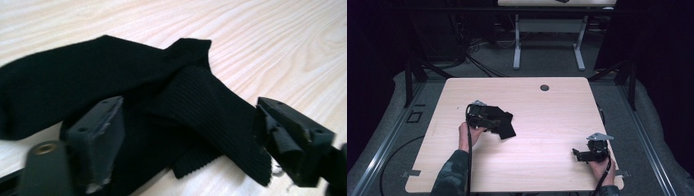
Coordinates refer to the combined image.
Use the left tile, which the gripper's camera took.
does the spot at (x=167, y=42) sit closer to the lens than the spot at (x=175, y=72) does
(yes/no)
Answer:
No
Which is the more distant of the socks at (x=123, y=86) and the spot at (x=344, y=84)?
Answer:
The spot at (x=344, y=84)
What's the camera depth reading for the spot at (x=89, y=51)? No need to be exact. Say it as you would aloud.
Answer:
One hundred sixty-three millimetres
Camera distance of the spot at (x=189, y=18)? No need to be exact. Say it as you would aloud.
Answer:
Two hundred nineteen millimetres
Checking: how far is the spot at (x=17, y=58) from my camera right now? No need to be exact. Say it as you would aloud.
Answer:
One hundred fifty millimetres
